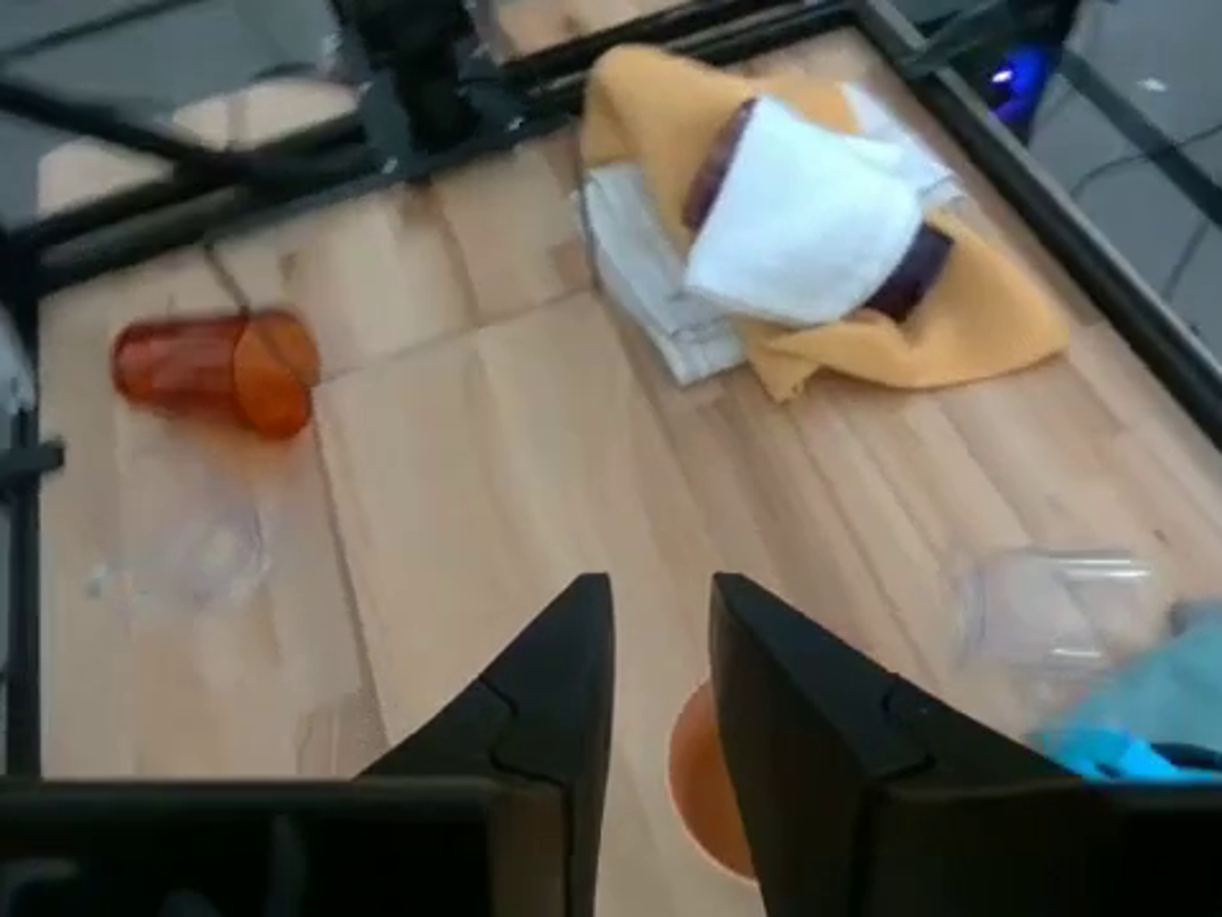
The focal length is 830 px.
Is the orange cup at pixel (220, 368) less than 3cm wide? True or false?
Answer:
false
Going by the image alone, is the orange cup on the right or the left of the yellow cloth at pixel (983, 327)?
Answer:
left
